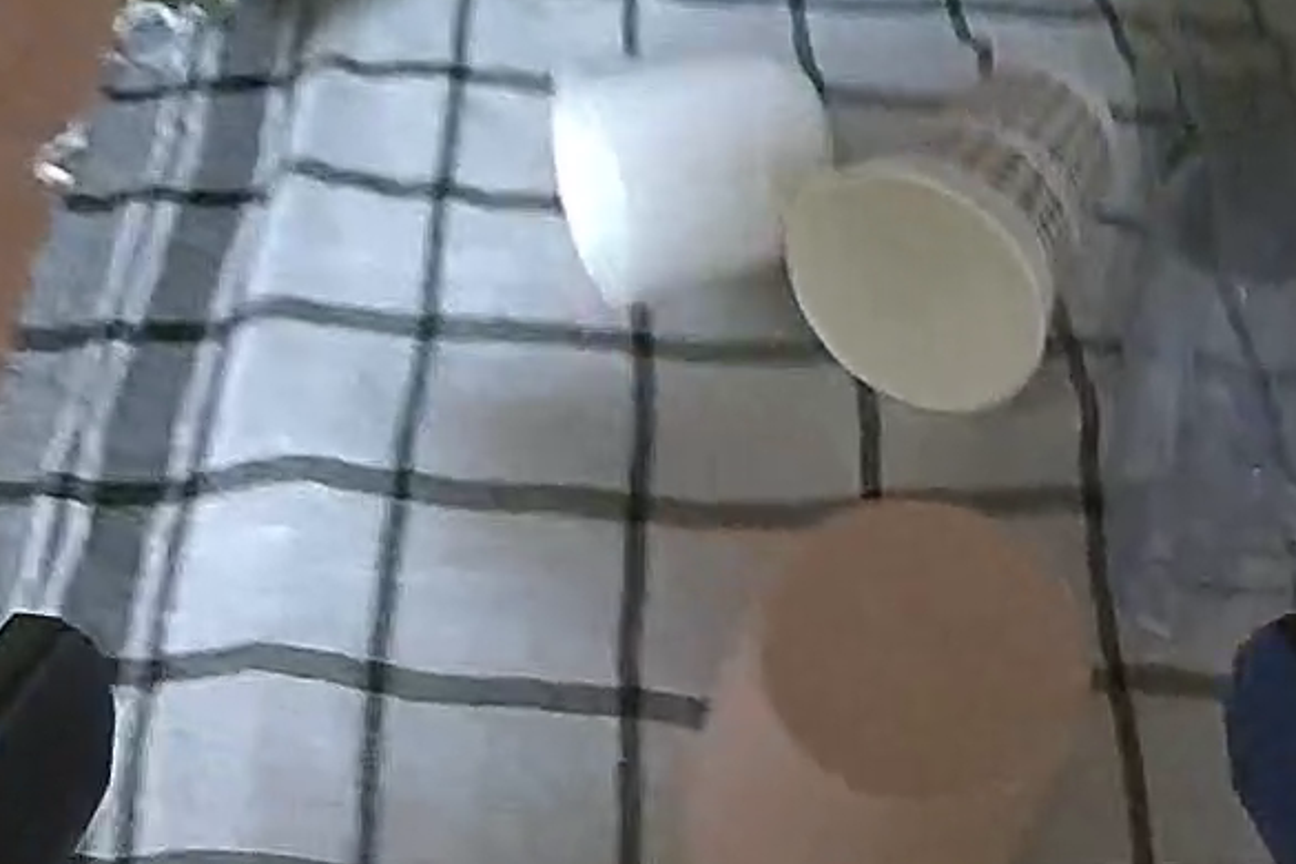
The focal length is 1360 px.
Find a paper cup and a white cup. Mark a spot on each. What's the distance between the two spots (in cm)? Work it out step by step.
Paper cup: pixel (933, 260), depth ≈ 33.6 cm
White cup: pixel (676, 160), depth ≈ 35.1 cm
Offset across the image ≈ 6.9 cm
Depth offset = 35.1 - 33.6 = 1.5 cm
Total distance = sqrt(offset across the image^2 + depth offset^2) = sqrt(6.9^2 + 1.5^2) = 7.1 cm
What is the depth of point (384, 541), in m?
0.333
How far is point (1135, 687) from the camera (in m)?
0.309
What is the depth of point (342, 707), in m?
0.302
